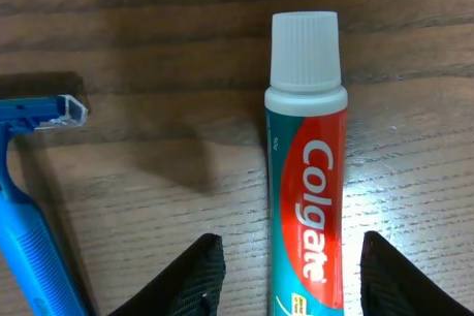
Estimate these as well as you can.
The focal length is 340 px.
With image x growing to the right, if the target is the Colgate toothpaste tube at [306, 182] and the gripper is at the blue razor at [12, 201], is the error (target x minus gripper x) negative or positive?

positive

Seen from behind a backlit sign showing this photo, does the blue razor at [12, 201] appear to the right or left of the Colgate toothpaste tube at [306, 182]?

right

